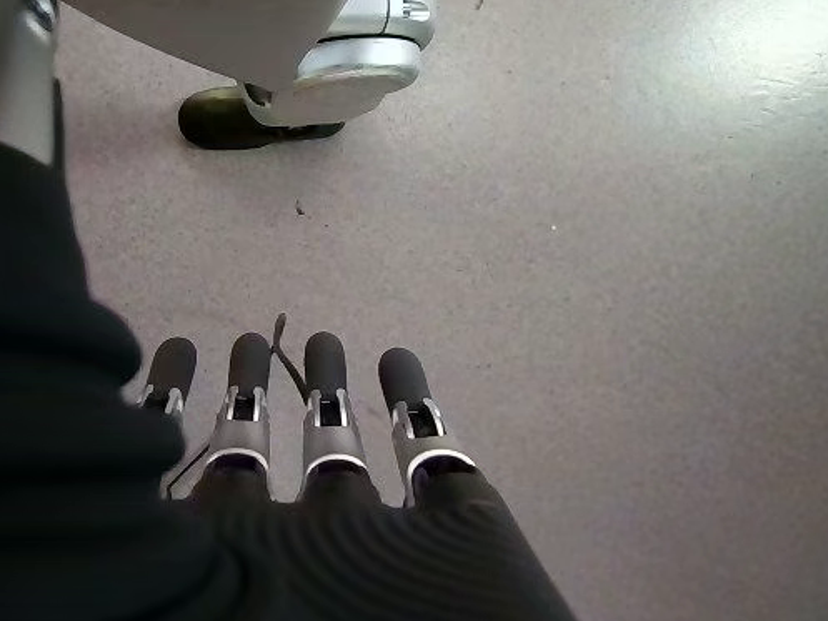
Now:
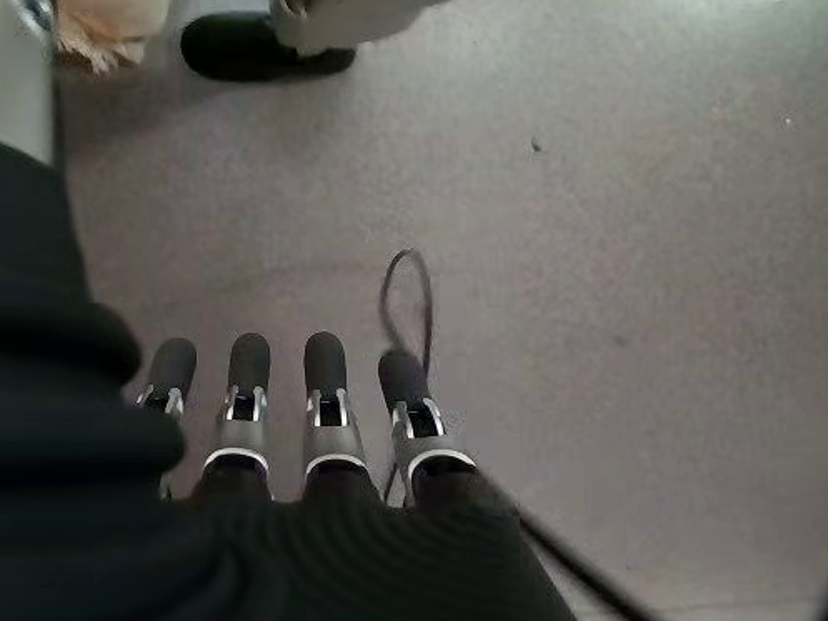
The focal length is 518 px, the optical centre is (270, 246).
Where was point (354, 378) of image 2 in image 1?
hidden
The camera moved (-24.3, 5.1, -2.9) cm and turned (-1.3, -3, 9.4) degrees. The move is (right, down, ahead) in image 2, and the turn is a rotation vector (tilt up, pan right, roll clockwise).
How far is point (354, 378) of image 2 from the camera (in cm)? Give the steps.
Same point in image 1: hidden, so can't triangulate
Estimated depth ≈ 63.0 cm
